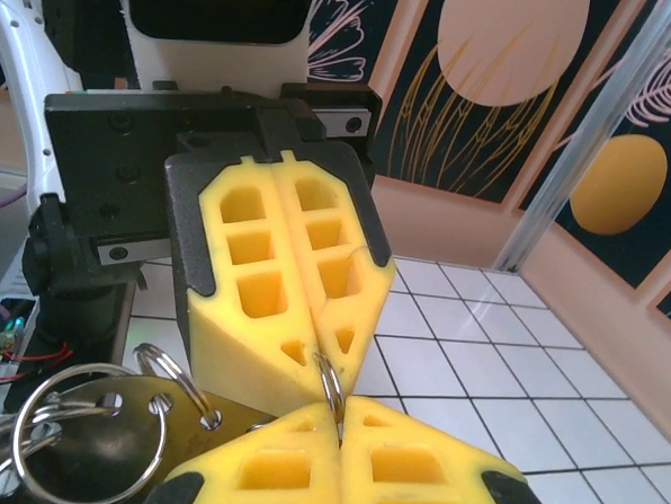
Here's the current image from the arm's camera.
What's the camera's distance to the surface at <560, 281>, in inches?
Around 33.9 in.

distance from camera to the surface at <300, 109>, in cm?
Close to 13.2 cm.

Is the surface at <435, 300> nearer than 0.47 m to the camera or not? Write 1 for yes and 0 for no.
0

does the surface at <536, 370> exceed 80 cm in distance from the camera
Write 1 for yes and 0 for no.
0

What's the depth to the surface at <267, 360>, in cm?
9.1 cm.

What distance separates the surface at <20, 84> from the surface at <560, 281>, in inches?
Around 34.5 in, point to point.

